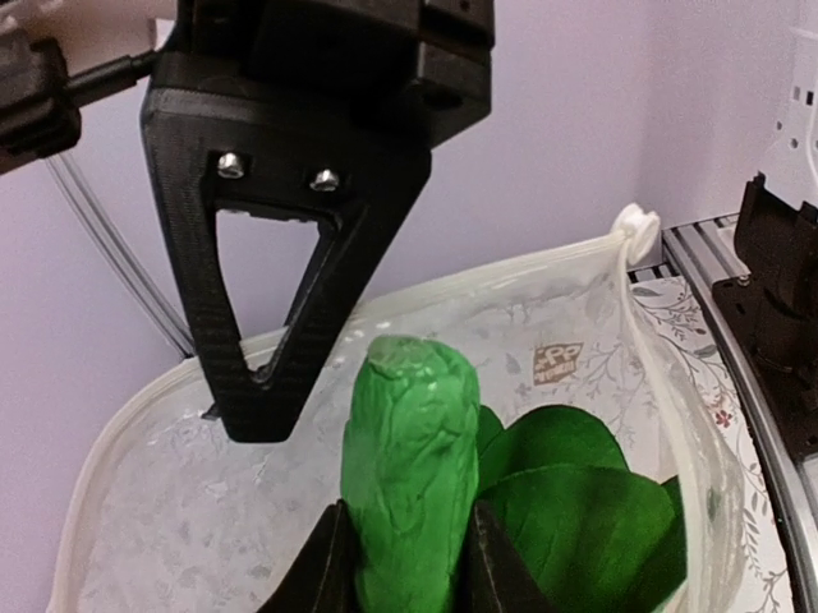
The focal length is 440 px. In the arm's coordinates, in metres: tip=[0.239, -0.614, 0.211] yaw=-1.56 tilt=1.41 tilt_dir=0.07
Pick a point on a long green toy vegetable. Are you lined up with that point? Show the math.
Long green toy vegetable: pixel (409, 447)
Spot straight below the gripper: (406, 521)
Gap right in the picture ≈ 0.013 m
Gap up in the picture ≈ -0.001 m
Picture right, in the arm's axes = (cos(yaw), sin(yaw)) = (cos(-1.56), sin(-1.56)) = (0.011, -1.000)
Picture up, in the arm's axes = (-sin(yaw), cos(yaw)) = (1.000, 0.011)
Move = gap right * picture right + gap up * picture up = 0.013 * (0.011, -1.000) + (-0.001) * (1.000, 0.011) = (-0.001, -0.013) m
Goal = tip + move = (0.239, -0.614) + (-0.001, -0.013) = (0.238, -0.627) m
Distance to move = sqrt((-0.001)^2 + (-0.013)^2) = 0.013 m
Lined up (within 0.02 m)? 0.013 < 0.02, so yes
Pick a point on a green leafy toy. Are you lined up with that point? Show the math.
Green leafy toy: pixel (582, 505)
Spot straight below the gripper: (406, 521)
Gap right in the picture ≈ 0.042 m
Gap up in the picture ≈ 0.009 m
Picture right, in the arm's axes = (cos(yaw), sin(yaw)) = (cos(-1.56), sin(-1.56)) = (0.011, -1.000)
Picture up, in the arm's axes = (-sin(yaw), cos(yaw)) = (1.000, 0.011)
Move = gap right * picture right + gap up * picture up = 0.042 * (0.011, -1.000) + 0.009 * (1.000, 0.011) = (0.009, -0.042) m
Goal = tip + move = (0.239, -0.614) + (0.009, -0.042) = (0.248, -0.656) m
Distance to move = sqrt(0.009^2 + (-0.042)^2) = 0.043 m
Lined up (within 0.02 m)? 0.043 >= 0.02, so no
